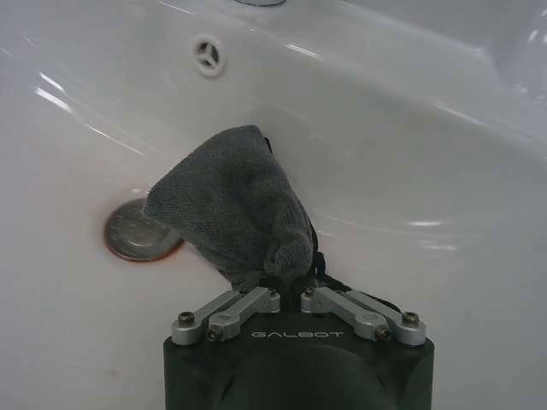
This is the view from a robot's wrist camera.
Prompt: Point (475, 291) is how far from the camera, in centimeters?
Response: The z-distance from the camera to point (475, 291) is 18.3 cm.

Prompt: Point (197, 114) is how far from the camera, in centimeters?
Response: The z-distance from the camera to point (197, 114) is 25.9 cm.

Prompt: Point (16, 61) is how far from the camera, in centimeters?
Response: The z-distance from the camera to point (16, 61) is 27.8 cm.

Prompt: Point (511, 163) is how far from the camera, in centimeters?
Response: The z-distance from the camera to point (511, 163) is 17.9 cm.

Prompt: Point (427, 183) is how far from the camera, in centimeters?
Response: The z-distance from the camera to point (427, 183) is 20.1 cm.

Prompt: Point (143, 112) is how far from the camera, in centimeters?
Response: The z-distance from the camera to point (143, 112) is 28.1 cm.

